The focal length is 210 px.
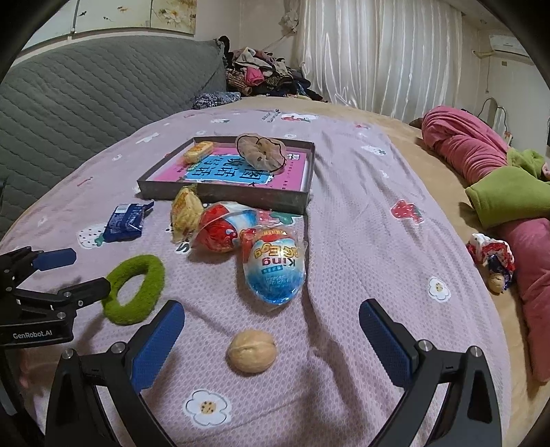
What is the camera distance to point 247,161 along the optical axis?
37.5cm

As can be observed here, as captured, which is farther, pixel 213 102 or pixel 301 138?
pixel 213 102

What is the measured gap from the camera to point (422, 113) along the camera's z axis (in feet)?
6.070

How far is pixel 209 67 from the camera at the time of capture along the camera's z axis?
112.5cm

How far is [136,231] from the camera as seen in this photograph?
244 mm

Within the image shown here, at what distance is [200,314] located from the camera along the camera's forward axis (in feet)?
0.552

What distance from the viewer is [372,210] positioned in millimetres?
295

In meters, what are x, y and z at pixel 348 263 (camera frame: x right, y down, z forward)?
(0.080, 0.024, 0.217)

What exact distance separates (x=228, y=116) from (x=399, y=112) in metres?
2.401

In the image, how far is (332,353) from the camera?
0.146 metres

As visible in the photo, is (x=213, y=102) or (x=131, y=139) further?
(x=213, y=102)

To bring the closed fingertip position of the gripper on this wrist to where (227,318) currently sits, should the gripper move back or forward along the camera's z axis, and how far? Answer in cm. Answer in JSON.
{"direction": "forward", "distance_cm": 3.9}

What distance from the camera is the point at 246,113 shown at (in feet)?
2.515

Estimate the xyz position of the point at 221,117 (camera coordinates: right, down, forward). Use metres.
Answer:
(-0.200, -0.480, 0.708)

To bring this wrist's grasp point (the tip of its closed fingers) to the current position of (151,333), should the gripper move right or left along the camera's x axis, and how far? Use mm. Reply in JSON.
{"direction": "left", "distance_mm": 55}

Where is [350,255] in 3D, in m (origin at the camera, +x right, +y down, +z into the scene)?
(0.086, 0.017, 0.225)

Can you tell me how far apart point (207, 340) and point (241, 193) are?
207 mm

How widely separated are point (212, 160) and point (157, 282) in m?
0.334

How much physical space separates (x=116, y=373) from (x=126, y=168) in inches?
21.08

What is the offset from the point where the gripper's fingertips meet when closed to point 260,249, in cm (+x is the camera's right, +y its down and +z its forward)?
(-1.1, -2.9, 4.1)

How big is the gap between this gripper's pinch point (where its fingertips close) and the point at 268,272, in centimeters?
3.5

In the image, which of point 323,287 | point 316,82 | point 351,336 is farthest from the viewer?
point 316,82

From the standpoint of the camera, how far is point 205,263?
0.212 metres

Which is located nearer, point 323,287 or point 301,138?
point 323,287

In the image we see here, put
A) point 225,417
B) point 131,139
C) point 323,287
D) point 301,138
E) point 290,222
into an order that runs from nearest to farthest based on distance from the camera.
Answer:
point 225,417
point 323,287
point 290,222
point 301,138
point 131,139

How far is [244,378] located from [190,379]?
42 mm

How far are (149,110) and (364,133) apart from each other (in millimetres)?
986
